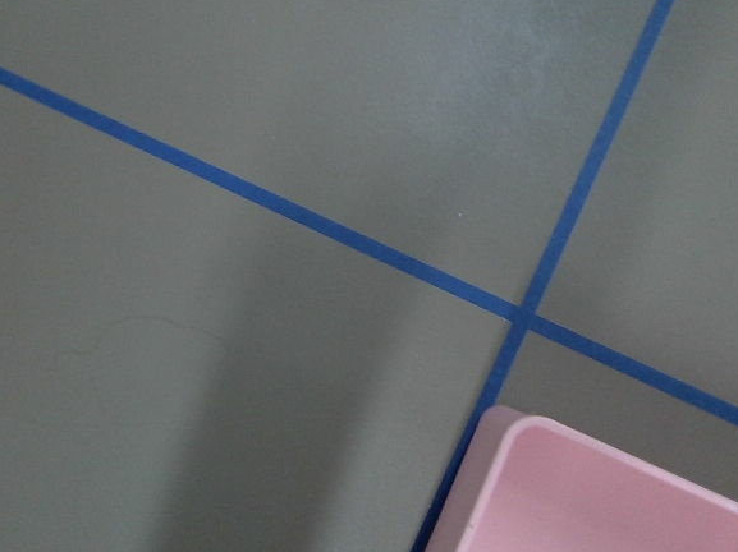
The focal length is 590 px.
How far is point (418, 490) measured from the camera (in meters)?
0.355

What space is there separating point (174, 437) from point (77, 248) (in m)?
0.133

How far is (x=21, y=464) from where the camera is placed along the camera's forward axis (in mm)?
364

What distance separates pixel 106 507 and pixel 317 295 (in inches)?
7.13

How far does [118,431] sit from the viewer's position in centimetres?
36.3

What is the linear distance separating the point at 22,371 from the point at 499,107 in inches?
13.34

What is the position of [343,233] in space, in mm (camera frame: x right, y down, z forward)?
(-16, -27, 365)

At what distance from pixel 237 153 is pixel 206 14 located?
9.4 cm

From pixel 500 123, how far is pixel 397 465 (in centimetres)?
21.9

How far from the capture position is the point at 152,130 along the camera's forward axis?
0.374m

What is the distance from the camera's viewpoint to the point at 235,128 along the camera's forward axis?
0.372m

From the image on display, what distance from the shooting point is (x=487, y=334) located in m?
0.359

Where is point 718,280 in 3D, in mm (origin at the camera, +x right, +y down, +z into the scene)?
(210, 3, 355)

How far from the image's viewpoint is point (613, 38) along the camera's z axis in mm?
366

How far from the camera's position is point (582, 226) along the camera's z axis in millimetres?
360

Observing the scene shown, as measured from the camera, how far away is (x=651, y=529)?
346 millimetres

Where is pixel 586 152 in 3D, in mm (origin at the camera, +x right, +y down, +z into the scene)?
(134, -76, 362)

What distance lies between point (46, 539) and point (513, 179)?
36.0cm
